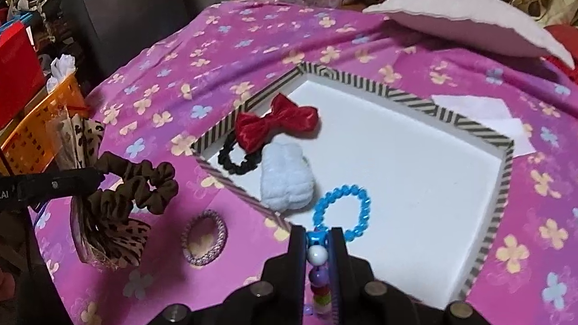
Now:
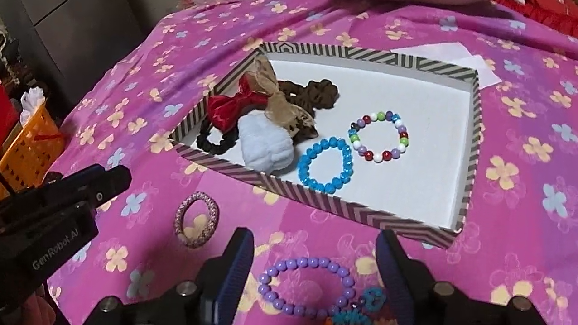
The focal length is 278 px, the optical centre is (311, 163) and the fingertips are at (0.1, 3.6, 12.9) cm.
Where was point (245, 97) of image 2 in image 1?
[275, 120]
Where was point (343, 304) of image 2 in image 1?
out of view
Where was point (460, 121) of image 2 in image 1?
[485, 191]
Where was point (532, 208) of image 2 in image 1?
[531, 296]
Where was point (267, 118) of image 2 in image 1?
[293, 151]
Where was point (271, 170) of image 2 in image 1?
[286, 209]
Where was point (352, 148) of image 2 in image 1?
[372, 201]
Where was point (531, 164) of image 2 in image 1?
[542, 249]
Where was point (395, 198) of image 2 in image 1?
[402, 262]
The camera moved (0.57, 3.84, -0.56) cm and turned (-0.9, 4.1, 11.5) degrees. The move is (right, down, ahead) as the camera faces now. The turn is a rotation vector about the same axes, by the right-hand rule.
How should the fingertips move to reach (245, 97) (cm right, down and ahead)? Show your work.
Same point in image 1: (275, 120)
Lens distortion: too large to triangulate
Depth by eye ≈ 34.7 cm
Right of the camera ≈ -8.6 cm
Down from the camera ≈ -8.5 cm
From the fingertips = (right, down, depth) - fingertips = (-8.6, -8.5, 34.7) - (0.1, 3.6, 12.9) = (-8.7, -12.1, 21.8) cm
Would the fingertips close on that exact spot? no
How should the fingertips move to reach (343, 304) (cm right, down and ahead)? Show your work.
Same point in image 1: out of view, so can't triangulate
Depth by eye ≈ 19.1 cm
Right of the camera ≈ 2.4 cm
Down from the camera ≈ 10.8 cm
From the fingertips = (right, down, depth) - fingertips = (2.4, 10.8, 19.1) - (0.1, 3.6, 12.9) = (2.3, 7.2, 6.2) cm
Would the fingertips close on that exact spot? no
